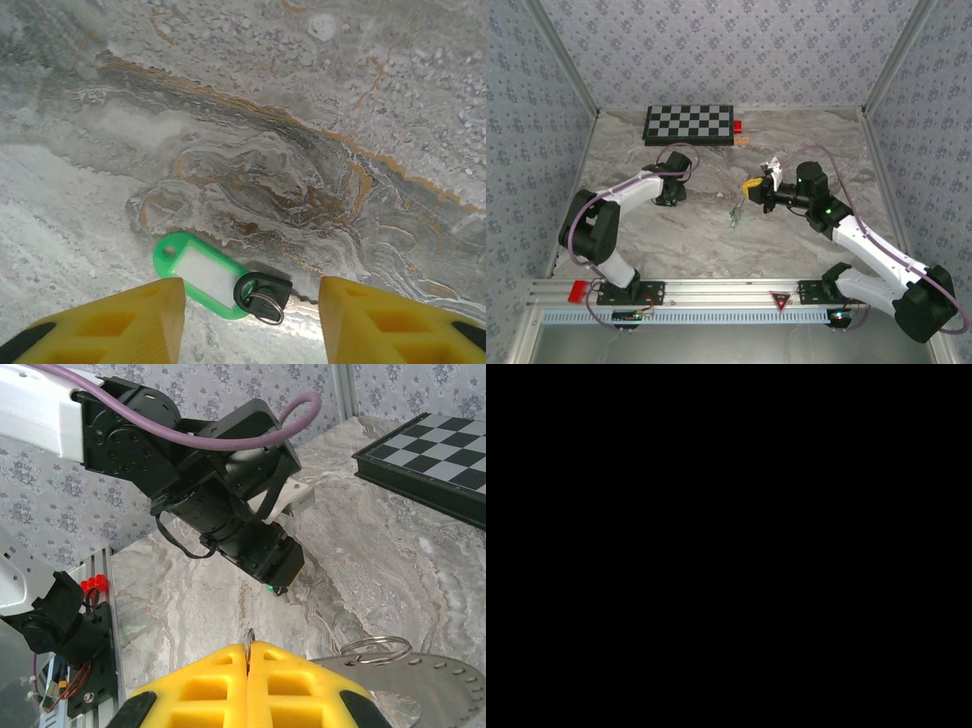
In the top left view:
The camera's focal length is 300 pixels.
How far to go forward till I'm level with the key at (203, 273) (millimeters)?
About 27 millimeters
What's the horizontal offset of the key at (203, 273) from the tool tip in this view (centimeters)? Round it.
2 centimeters to the left
